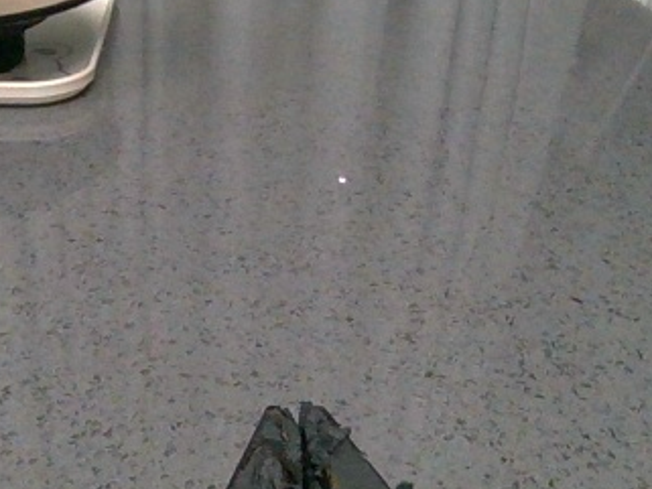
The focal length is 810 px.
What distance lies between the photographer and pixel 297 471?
84mm

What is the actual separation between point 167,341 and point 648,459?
0.457ft

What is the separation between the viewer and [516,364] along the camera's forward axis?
10.20 inches

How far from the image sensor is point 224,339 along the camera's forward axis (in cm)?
25.5

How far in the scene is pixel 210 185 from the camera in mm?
349

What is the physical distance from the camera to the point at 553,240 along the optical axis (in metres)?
0.331

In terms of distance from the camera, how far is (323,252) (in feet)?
1.010

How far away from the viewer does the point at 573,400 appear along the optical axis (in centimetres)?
24.7

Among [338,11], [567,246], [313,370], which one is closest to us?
[313,370]

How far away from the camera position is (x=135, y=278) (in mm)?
279

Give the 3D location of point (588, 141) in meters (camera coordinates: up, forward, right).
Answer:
(0.052, 0.426, 0.129)

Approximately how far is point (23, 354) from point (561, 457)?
0.156 m

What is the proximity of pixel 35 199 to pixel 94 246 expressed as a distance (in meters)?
0.047

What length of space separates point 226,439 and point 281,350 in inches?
1.71

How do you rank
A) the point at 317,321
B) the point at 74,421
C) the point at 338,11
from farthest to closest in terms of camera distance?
the point at 338,11, the point at 317,321, the point at 74,421

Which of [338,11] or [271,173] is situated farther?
[338,11]

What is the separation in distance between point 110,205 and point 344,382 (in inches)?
5.34

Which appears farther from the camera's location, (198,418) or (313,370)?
(313,370)

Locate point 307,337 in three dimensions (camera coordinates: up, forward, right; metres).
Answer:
(-0.030, 0.261, -0.006)

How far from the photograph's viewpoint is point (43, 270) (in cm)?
27.7

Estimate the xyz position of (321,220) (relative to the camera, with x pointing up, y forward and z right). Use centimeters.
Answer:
(1.0, 33.0, -0.2)

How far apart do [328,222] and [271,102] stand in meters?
0.135

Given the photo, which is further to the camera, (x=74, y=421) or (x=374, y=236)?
(x=374, y=236)
